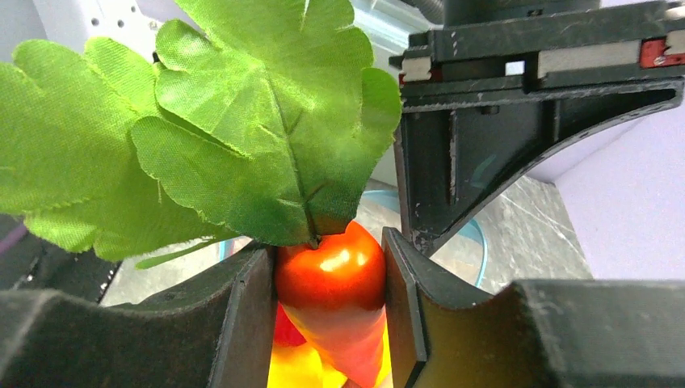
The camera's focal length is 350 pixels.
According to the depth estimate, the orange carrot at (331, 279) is 11.6 cm from the camera.
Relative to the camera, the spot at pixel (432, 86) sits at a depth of 13.0 cm.
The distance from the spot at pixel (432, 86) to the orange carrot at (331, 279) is 7.9 cm.
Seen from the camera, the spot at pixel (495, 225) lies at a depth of 60.0 cm.
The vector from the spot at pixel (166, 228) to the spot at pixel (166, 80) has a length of 3.9 cm.
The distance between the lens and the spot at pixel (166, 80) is 8.2 cm.
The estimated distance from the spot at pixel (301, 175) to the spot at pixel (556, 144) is 10.3 cm.
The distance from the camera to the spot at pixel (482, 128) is 14.7 cm.
